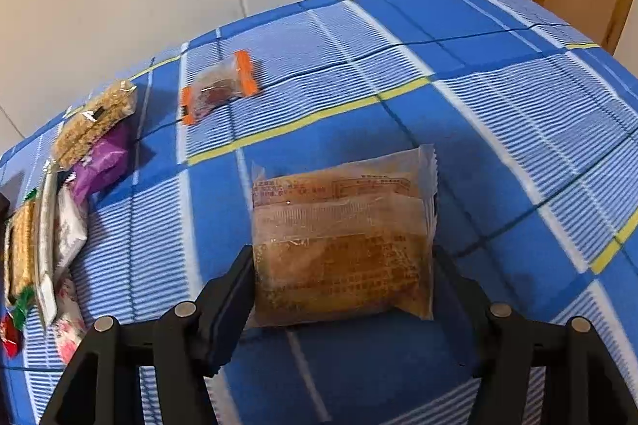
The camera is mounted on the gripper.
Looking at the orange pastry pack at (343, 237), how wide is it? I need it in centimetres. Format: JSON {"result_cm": 6.9}
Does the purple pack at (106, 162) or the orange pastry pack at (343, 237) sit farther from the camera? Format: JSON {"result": "purple pack"}
